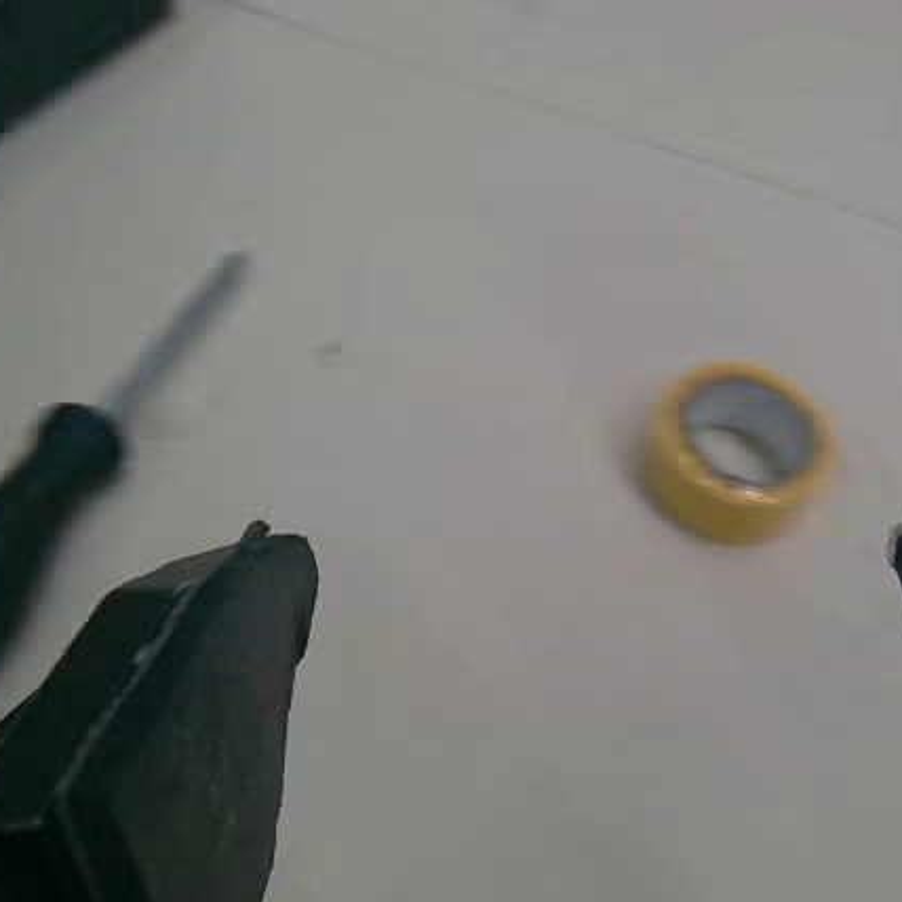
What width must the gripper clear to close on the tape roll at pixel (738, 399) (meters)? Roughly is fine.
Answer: around 0.05 m
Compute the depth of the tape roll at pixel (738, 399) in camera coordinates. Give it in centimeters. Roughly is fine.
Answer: around 23 cm
